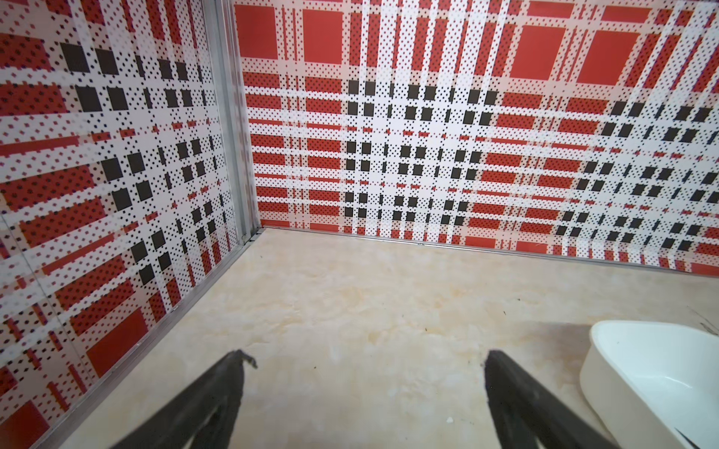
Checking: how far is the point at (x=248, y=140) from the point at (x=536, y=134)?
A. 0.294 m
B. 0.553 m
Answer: B
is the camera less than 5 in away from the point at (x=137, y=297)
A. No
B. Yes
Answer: A
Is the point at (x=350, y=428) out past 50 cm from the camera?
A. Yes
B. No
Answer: B
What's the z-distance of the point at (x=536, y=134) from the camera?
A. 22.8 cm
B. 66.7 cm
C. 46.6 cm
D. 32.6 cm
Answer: C
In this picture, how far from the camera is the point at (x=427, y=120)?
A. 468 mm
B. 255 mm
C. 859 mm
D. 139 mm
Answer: A
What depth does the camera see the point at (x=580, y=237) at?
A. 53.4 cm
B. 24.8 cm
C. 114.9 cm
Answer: A
